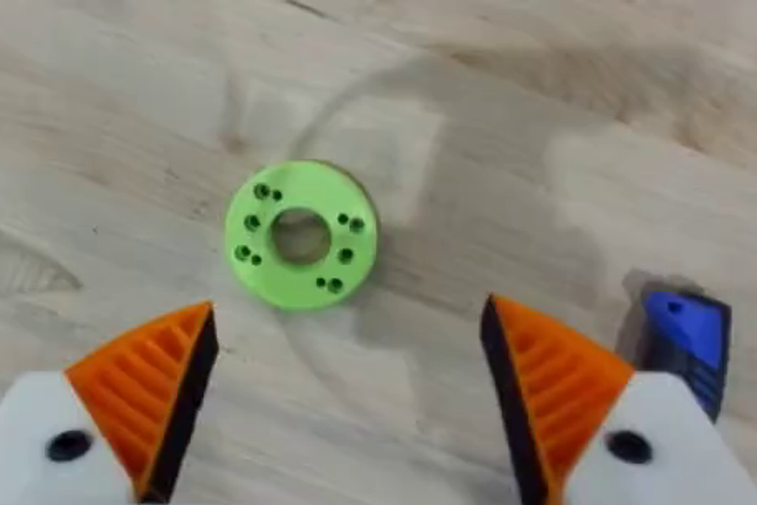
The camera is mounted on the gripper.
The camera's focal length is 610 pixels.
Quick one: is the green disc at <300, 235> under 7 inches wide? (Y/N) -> Y.
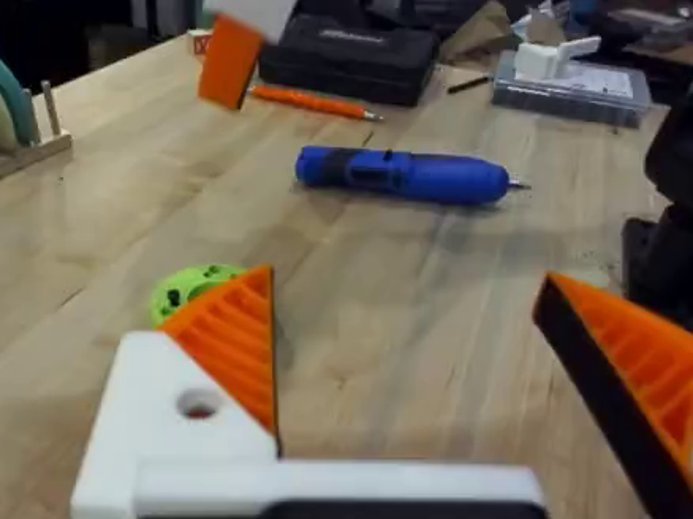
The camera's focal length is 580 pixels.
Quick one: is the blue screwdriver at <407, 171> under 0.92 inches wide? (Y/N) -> N.
